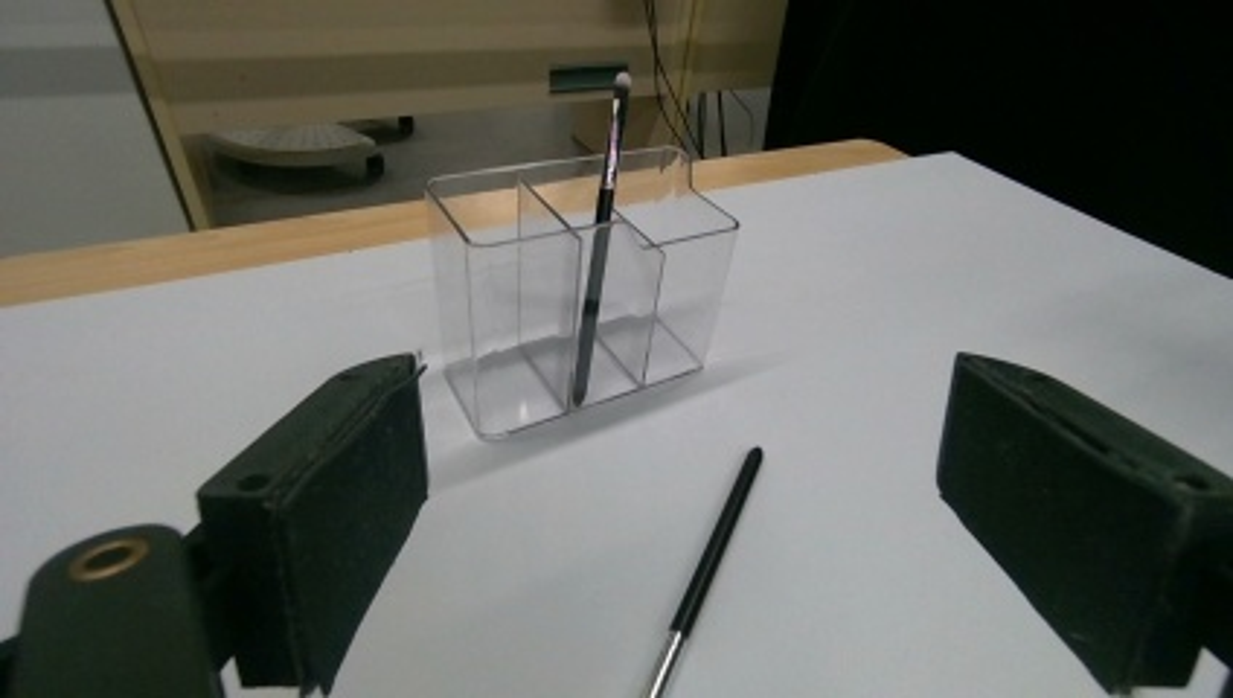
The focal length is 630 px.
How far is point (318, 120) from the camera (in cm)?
131.0
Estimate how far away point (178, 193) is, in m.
1.236
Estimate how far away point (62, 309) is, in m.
0.327
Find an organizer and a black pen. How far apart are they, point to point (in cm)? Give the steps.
Organizer: at (510, 219), depth ~ 28.2 cm
Black pen: at (696, 594), depth ~ 23.0 cm
Offset across the image ~ 16.6 cm
Depth offset = 28.2 - 23.0 = 5.2 cm
Distance = sqrt(offset across the image**2 + depth offset**2) = sqrt(16.6**2 + 5.2**2) = 17.4 cm
